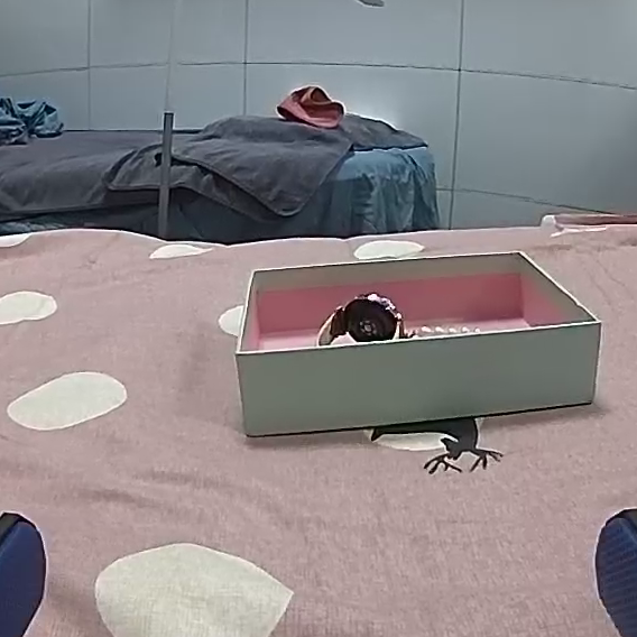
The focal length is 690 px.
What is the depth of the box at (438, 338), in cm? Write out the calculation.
Real size ~ 19.6 cm
Opposite edges: (237, 355), (599, 325)
Size in the image = sqrt((599 - 237)**2 + (355 - 325)**2) = 363 px
Depth = focal length * real size / size in the image = 690 * 19.6 / 363 = 37.3 cm
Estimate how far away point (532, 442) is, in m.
0.339
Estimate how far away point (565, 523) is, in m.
0.270
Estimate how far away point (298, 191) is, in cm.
110.0
